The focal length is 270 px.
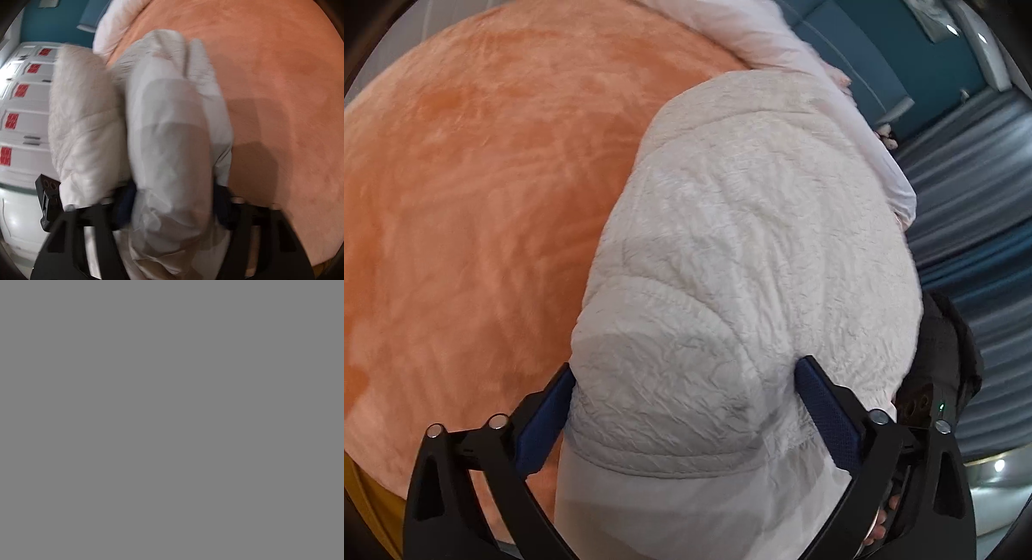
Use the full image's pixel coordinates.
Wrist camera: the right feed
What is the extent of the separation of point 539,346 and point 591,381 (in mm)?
103

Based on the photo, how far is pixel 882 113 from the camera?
1.166m

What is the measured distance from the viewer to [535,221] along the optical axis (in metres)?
0.180

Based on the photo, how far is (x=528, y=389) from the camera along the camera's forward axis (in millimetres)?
152

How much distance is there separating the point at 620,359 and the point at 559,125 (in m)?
0.253

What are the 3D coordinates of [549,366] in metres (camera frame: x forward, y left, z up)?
(0.165, 0.098, -0.054)

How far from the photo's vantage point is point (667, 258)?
0.328ft

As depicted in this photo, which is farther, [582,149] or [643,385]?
[582,149]

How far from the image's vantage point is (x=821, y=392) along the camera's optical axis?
0.276 ft

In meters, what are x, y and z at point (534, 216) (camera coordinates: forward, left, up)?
(0.180, 0.121, 0.057)

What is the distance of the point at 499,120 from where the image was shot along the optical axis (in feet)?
0.575

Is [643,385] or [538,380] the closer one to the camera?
[643,385]

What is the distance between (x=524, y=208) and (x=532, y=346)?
10.8 cm

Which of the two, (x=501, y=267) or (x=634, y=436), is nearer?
(x=634, y=436)

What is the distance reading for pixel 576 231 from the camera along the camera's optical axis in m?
0.197

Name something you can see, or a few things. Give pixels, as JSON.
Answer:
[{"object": "blue curtain", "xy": [967, 224]}]

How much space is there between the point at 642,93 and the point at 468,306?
343 millimetres

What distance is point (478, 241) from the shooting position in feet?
0.499
